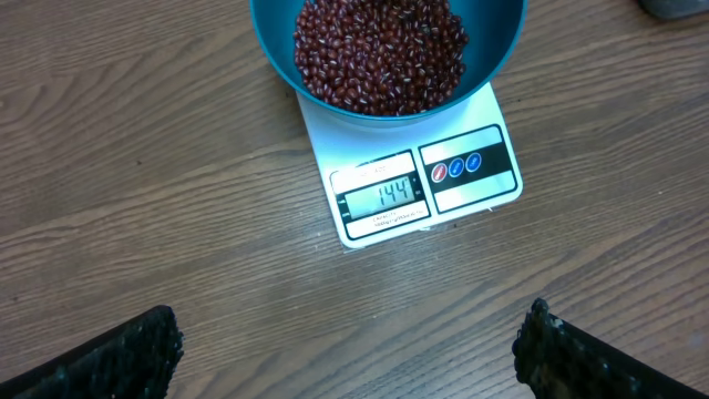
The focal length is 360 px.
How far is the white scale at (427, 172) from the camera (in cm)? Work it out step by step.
Actual size ≈ 15.1 cm
Edges: (321, 174), (503, 121)
Apparent size = √((503 − 321)² + (174 − 121)²) = 190 px
Depth = focal length × actual size ÷ apparent size = 360 × 15.1 ÷ 190 = 28.6 cm
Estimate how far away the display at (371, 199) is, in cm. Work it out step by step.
Actual size ≈ 5.1 cm
Edges: (349, 207), (411, 187)
Apparent size = √((411 − 349)² + (207 − 187)²) = 65 px
Depth = focal length × actual size ÷ apparent size = 360 × 5.1 ÷ 65 = 28.2 cm
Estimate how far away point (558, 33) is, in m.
0.317
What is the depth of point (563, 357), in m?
0.080
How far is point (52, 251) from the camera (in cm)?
29.7
